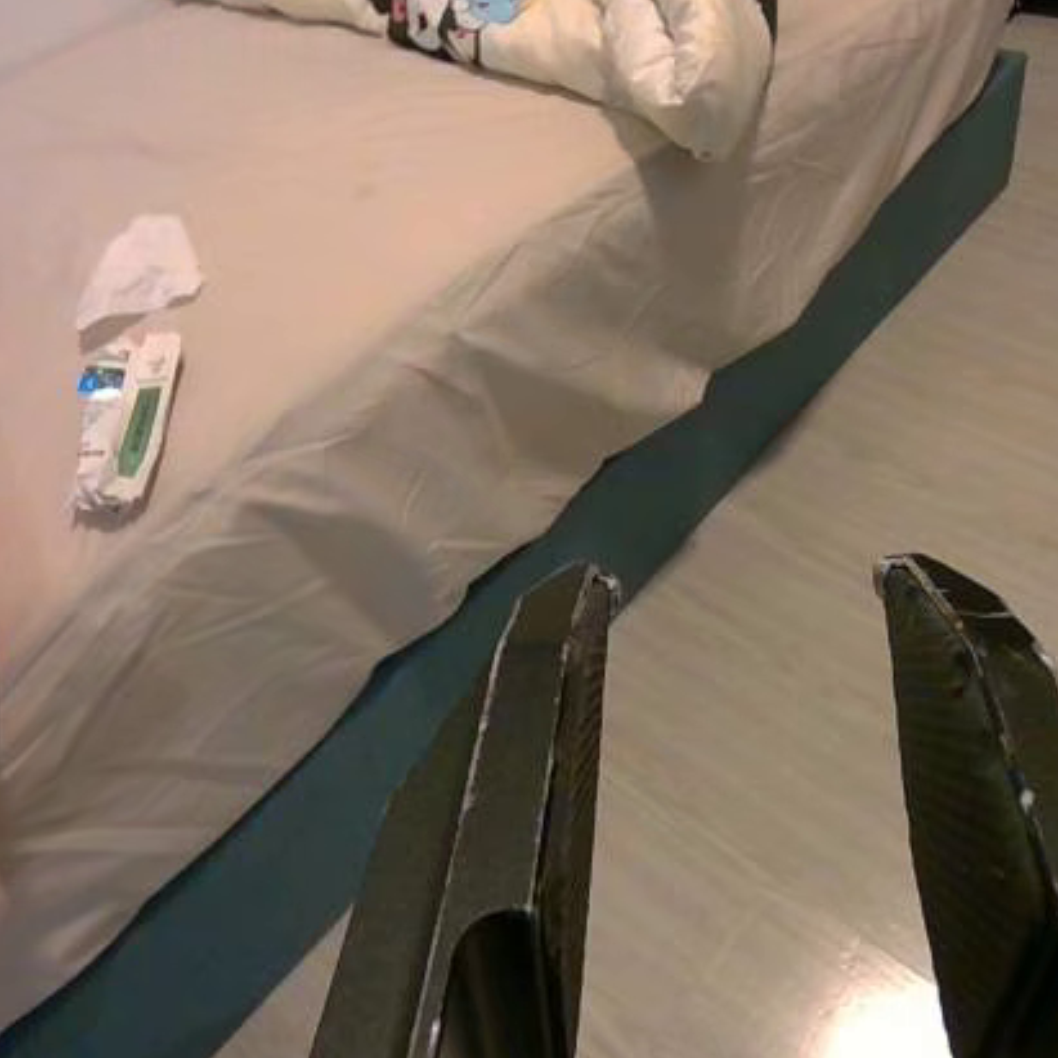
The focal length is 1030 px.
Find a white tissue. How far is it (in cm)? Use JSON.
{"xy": [150, 266], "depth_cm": 71.7}
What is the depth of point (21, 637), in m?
0.557
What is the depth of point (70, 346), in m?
0.689
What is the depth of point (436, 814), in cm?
7.5
